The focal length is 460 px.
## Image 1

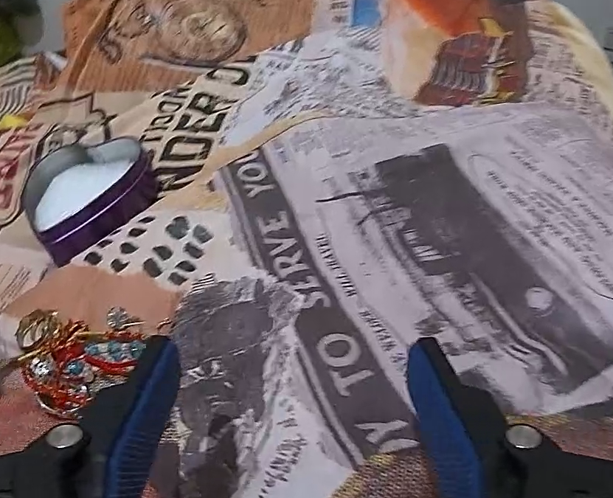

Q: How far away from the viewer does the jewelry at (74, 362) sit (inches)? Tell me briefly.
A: 6.7 inches.
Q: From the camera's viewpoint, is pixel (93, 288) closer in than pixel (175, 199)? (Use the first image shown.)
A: Yes.
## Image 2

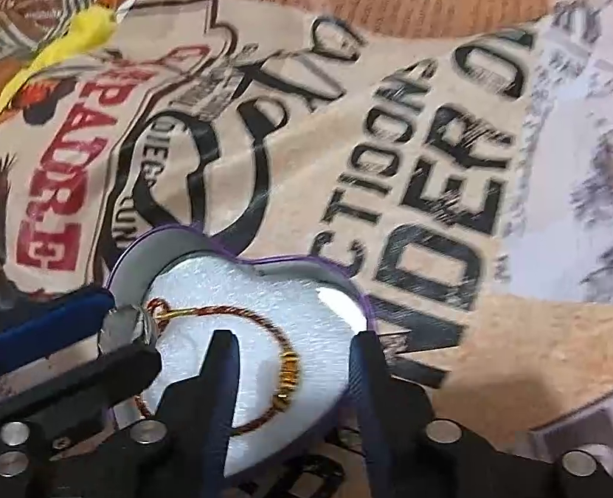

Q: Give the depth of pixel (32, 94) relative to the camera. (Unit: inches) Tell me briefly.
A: 9.6 inches or so.
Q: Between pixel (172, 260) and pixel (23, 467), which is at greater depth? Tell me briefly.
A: Pixel (172, 260), by depth.
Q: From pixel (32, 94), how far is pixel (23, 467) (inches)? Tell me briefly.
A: Just about 10.2 inches.
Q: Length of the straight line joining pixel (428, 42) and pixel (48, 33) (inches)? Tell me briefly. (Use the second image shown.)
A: They're about 27.6 inches apart.
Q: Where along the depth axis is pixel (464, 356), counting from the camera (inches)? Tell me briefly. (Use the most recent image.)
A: Its depth is about 6.3 inches.
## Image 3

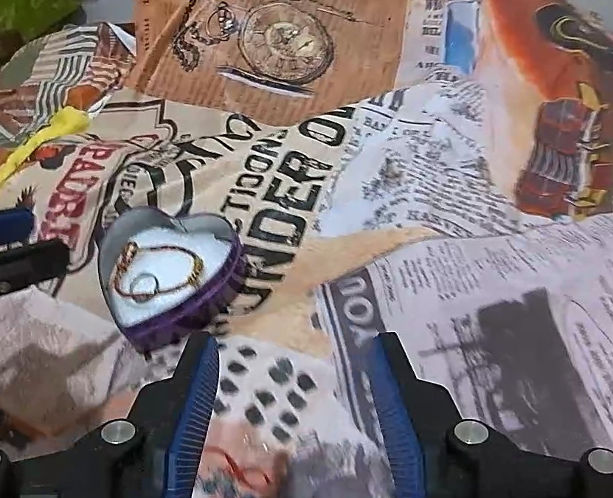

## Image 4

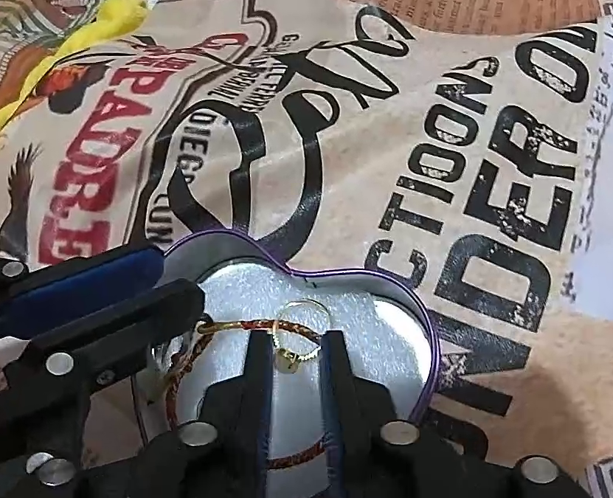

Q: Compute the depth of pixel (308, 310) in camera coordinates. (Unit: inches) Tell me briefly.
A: Approximately 5.8 inches.
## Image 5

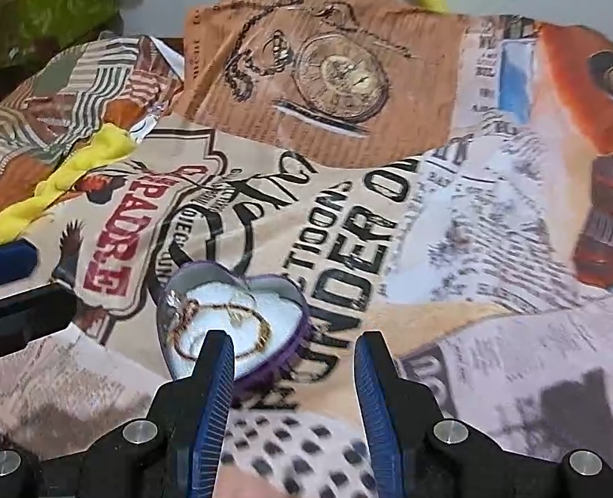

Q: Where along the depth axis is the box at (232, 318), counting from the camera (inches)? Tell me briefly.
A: 11.7 inches or so.
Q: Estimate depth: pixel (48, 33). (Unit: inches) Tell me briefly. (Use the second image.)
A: Maybe 26.1 inches.
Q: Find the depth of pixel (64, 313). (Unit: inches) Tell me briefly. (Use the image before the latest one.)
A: About 4.7 inches.
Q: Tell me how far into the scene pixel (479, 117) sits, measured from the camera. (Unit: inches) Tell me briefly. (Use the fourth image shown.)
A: The depth is 7.0 inches.
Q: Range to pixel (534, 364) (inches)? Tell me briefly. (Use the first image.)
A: It's roughly 6.4 inches from the lens.
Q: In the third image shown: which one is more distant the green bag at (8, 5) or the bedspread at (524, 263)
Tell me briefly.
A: The green bag is further away.
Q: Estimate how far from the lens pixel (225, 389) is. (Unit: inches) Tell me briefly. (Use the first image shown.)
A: The depth is 6.2 inches.
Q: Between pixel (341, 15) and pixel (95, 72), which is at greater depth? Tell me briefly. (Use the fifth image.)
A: Farther: pixel (95, 72)
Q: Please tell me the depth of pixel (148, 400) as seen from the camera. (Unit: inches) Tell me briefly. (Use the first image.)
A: It's roughly 3.5 inches from the lens.
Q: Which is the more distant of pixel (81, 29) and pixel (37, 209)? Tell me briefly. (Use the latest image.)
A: Pixel (81, 29), it's more distant.
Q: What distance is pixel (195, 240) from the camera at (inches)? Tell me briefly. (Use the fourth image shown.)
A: 6.1 inches or so.
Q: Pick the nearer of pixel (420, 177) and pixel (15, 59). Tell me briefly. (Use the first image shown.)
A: pixel (420, 177)
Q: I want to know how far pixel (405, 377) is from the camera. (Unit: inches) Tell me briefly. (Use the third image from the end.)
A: That's 3.9 inches.
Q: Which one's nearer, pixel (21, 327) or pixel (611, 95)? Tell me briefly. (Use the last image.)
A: Should be pixel (21, 327).
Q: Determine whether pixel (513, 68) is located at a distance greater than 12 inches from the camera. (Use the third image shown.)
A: Yes.
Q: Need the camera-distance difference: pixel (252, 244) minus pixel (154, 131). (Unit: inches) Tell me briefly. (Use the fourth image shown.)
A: Depth difference is -2.0 inches.
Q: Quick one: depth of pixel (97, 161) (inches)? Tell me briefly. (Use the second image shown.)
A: Roughly 8.4 inches from the viewpoint.
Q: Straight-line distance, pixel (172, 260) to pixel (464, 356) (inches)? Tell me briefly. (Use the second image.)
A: My estimate is 4.6 inches.
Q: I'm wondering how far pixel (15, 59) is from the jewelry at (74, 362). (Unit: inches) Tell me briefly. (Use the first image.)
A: roughly 73.7 inches
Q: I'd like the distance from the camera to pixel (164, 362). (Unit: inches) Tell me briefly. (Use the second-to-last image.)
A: That's 5.9 inches.
